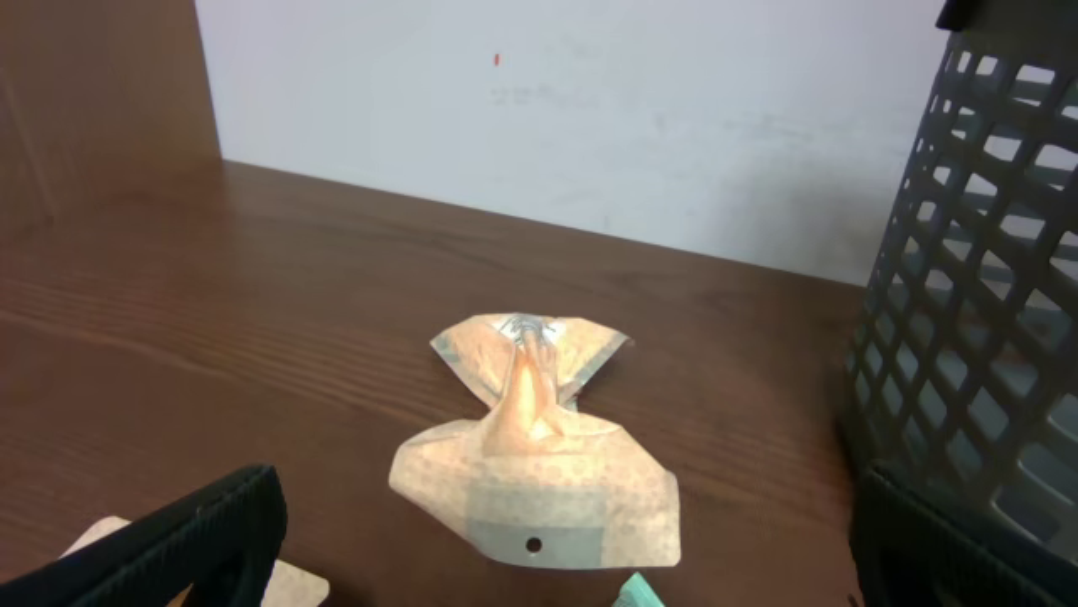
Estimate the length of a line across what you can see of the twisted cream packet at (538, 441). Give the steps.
Actual size ≈ 11.9 cm
Endpoints: (405, 441), (635, 441)
Size in pixels = 635 - 405 = 230 px
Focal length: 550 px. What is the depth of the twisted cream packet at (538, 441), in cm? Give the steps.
Depth = focal length × actual size / size in pixels = 550 × 11.9 / 230 = 28.5 cm
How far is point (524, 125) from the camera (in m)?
0.582
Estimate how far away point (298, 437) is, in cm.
31.7
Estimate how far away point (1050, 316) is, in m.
0.193
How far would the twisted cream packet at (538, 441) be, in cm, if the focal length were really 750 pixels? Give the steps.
Depth = focal length × actual size / size in pixels = 750 × 11.9 / 230 = 38.8 cm
